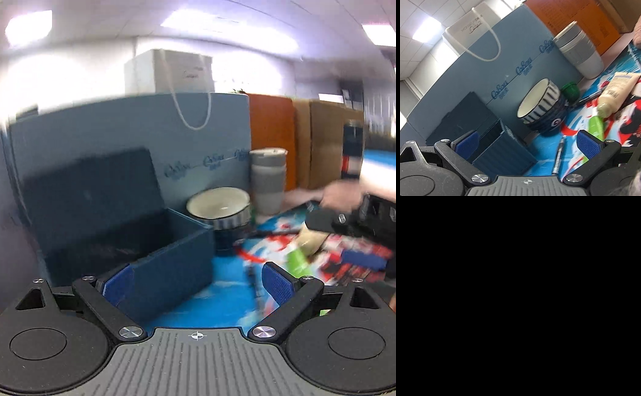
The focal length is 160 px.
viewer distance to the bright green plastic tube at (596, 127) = 8.7 inches
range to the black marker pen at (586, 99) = 12.8 inches
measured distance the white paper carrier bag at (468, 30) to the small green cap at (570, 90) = 12.2 inches
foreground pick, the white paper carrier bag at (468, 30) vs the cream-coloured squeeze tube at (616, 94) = The cream-coloured squeeze tube
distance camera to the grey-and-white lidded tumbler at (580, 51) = 14.0 inches
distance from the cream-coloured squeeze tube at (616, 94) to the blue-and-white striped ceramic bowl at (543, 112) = 5.7 inches
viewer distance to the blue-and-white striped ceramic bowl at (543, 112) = 12.5 inches
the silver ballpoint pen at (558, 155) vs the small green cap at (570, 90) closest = The silver ballpoint pen
